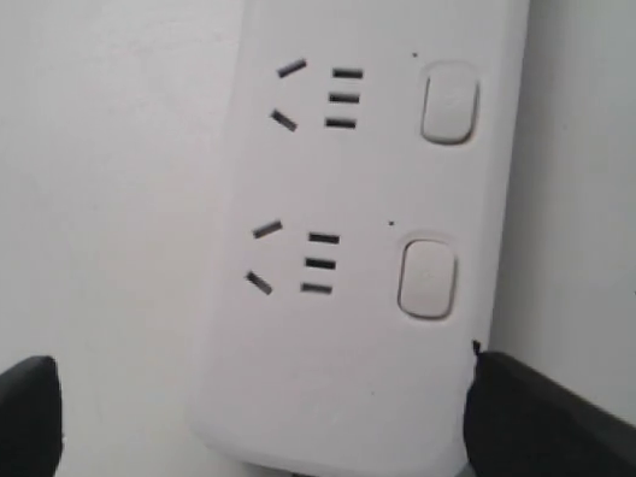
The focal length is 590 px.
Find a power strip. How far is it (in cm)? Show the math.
Location: (372, 119)
Endpoints: (226, 215), (497, 250)
Size in the image = sqrt((497 - 226)**2 + (250 - 215)**2) = 273 px
True size ~ 6.4 cm
Depth = focal length * true size / size in the image = 590 * 6.4 / 273 = 13.8 cm
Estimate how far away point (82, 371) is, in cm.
18.2
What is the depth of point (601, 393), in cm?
15.6
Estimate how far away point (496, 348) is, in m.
0.162
